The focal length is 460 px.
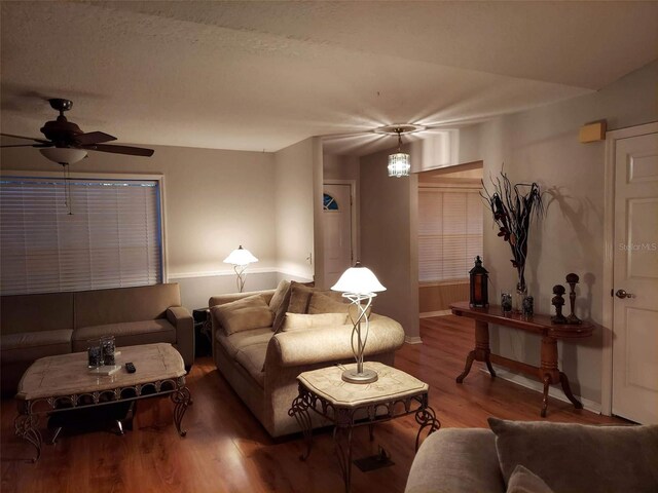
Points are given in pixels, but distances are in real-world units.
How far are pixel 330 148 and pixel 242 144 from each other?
3.68ft

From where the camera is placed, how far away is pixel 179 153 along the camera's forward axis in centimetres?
573

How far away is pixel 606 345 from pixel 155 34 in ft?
12.4

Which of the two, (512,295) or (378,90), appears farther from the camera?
(512,295)

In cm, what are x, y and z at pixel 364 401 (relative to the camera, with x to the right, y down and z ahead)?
(18, 80, 236)

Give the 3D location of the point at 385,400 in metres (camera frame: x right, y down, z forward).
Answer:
(0.30, 0.81, 2.42)

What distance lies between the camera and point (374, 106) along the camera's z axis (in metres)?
3.86

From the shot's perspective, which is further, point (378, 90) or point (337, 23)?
point (378, 90)

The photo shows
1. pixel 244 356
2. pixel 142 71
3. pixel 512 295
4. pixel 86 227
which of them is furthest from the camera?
pixel 86 227

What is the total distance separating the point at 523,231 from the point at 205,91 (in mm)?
2927

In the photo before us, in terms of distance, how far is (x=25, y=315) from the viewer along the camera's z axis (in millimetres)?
4629

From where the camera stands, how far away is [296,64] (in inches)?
113

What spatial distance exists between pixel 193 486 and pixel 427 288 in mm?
5395

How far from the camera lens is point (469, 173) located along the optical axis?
7.30m

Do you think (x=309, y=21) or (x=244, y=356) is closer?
(x=309, y=21)

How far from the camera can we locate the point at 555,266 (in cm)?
392

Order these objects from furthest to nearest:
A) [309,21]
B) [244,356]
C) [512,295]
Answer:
[512,295] > [244,356] > [309,21]

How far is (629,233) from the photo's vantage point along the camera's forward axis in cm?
338

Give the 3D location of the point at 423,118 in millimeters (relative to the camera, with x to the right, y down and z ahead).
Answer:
(890, -1212, 4320)

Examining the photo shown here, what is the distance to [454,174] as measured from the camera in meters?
7.26

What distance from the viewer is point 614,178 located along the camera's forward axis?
346 cm

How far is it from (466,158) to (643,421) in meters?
2.81

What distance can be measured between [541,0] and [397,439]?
277cm
